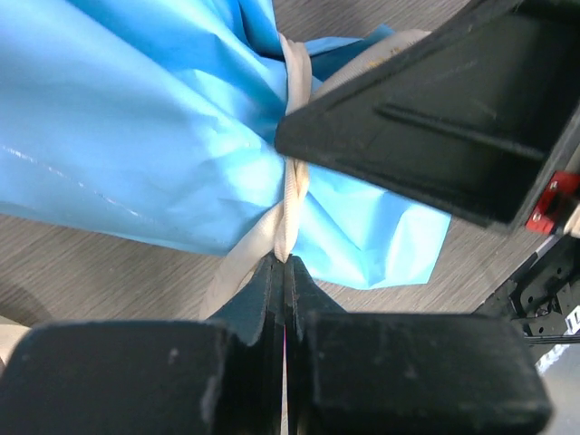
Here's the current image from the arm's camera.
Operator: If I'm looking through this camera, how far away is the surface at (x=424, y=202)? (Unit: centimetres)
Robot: 11.1 centimeters
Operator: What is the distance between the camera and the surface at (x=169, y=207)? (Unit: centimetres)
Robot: 13.6 centimeters
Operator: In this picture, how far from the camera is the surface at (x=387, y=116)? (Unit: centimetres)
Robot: 11.0 centimeters
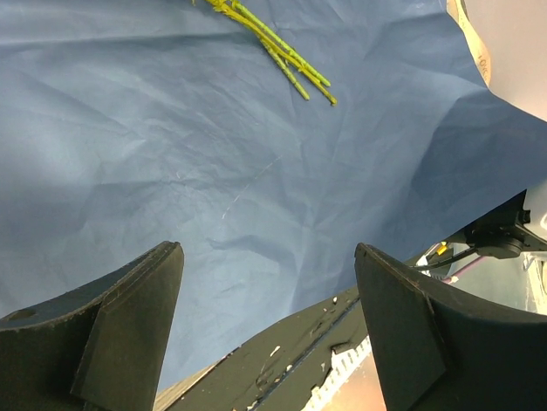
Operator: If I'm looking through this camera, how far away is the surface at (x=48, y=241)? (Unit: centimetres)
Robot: 22.5 centimeters
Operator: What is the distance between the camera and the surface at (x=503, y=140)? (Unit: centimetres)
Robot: 37.3 centimeters
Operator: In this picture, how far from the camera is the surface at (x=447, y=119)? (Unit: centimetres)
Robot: 43.0 centimeters
